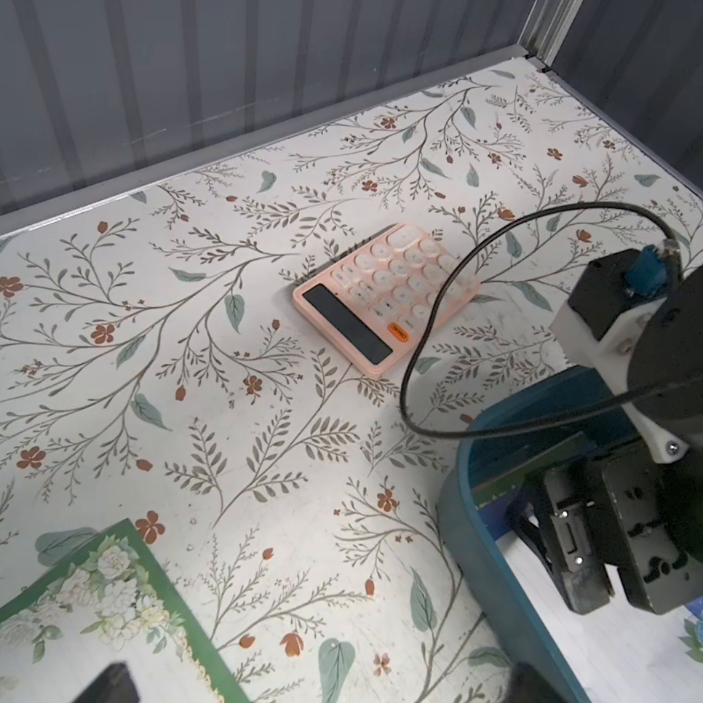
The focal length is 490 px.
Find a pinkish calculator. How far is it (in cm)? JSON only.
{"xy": [368, 299], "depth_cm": 35.9}
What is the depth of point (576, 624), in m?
0.27
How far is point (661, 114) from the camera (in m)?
0.57
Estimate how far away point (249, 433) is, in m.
0.31
